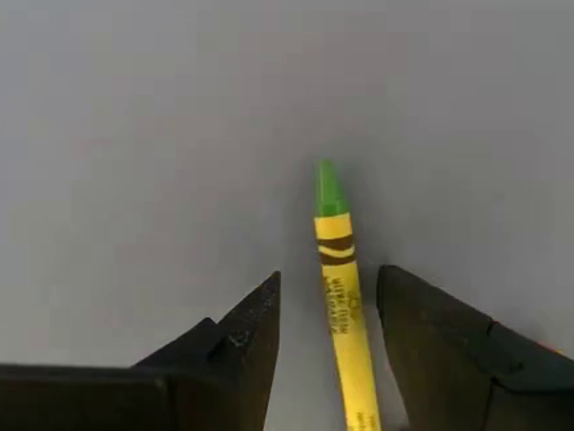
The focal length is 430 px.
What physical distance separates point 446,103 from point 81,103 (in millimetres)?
90

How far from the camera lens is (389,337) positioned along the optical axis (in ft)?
0.32

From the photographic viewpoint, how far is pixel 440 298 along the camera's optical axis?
8.2cm

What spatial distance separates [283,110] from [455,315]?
59 millimetres

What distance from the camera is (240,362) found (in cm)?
6.1

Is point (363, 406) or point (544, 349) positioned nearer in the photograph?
point (544, 349)

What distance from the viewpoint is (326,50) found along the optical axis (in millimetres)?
99

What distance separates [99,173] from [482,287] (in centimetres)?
10.1

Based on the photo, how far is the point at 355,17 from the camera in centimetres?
9.7

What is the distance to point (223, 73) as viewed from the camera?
0.10m

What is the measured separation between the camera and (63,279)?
11.6cm

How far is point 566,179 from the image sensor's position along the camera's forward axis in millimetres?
99

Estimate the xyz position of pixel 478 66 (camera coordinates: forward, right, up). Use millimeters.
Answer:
(97, 44, 34)

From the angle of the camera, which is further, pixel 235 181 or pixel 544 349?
pixel 235 181

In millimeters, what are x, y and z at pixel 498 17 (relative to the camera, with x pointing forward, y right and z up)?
(95, 47, 44)

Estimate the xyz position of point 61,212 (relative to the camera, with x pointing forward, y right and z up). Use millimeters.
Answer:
(112, -60, 1)

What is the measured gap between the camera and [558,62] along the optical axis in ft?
0.31

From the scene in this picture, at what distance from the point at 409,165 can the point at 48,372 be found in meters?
0.09

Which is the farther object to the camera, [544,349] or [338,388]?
[338,388]

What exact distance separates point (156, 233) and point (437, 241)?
0.233 ft

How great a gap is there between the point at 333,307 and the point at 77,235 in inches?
2.74
